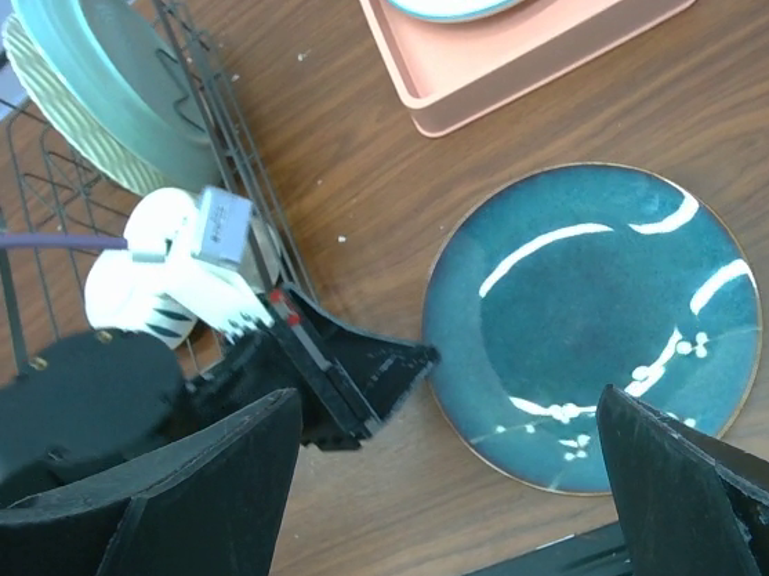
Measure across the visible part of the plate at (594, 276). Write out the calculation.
Physical span ≈ 22.2 cm
Opposite edges: (438, 398), (739, 247)
Apparent span = √((739 - 438)² + (398 - 247)²) = 337 px
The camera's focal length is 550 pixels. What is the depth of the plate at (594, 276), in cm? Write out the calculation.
Depth = focal length × physical span / apparent span = 550 × 22.2 / 337 = 36.2 cm
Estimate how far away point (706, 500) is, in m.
0.09
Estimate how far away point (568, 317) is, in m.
0.37
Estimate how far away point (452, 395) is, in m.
0.39
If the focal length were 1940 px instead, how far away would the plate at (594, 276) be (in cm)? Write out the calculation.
Depth = focal length × physical span / apparent span = 1940 × 22.2 / 337 = 127.8 cm
